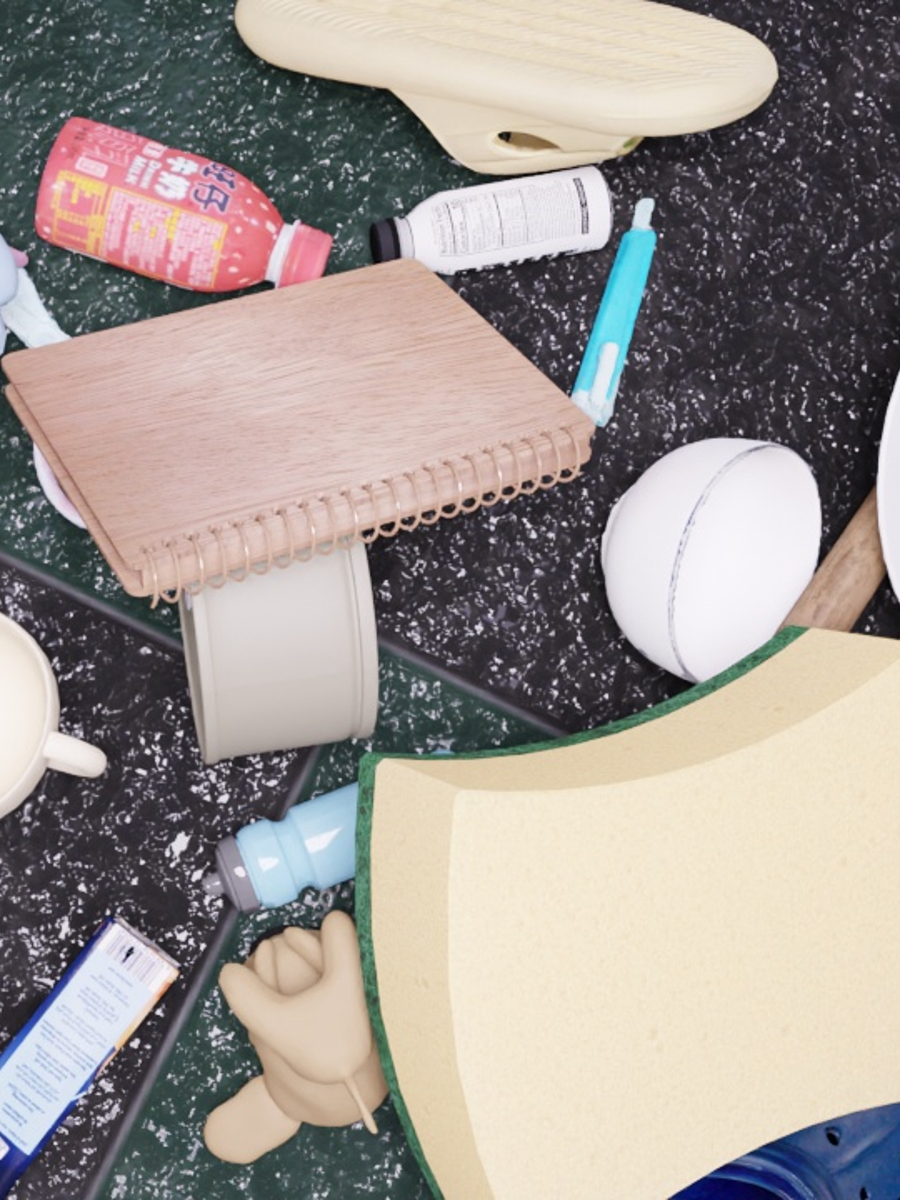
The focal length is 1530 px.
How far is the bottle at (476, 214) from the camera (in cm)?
75.3
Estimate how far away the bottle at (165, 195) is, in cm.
73.6
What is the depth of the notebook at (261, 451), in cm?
65.5
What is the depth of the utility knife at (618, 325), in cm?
76.4
